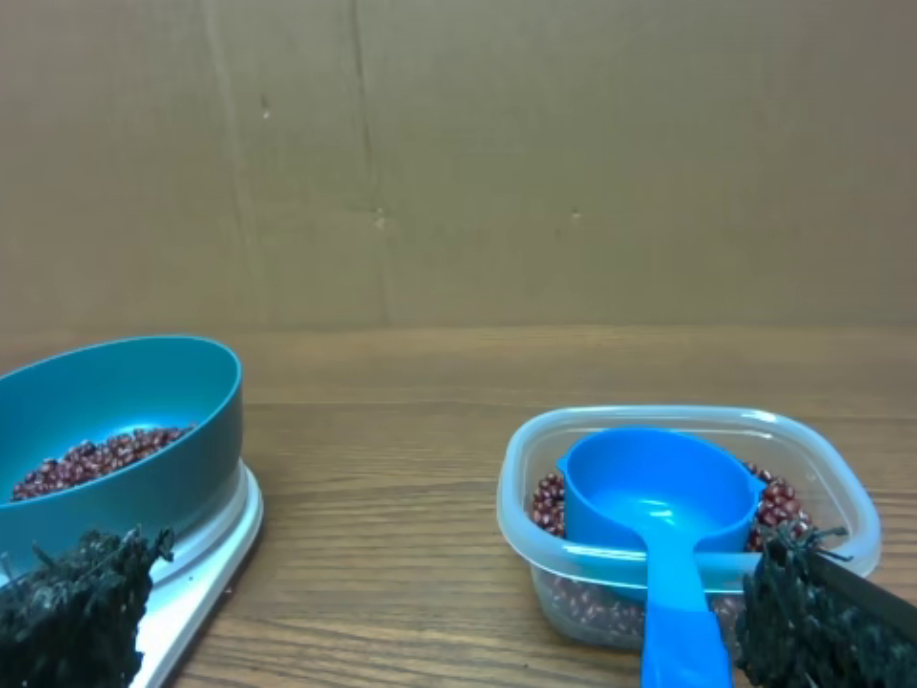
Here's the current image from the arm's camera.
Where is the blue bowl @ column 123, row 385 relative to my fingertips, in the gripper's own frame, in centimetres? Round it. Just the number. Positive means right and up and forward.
(-22, -13, 29)
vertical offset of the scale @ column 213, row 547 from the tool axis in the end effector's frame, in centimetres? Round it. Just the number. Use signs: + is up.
-17
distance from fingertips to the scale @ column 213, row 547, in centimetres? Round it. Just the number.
29
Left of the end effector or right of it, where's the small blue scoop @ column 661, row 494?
right
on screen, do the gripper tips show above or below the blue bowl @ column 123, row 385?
below
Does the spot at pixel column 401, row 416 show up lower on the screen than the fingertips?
no
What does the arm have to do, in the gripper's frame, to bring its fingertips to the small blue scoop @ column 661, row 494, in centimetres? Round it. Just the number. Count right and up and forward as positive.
(11, -13, 19)
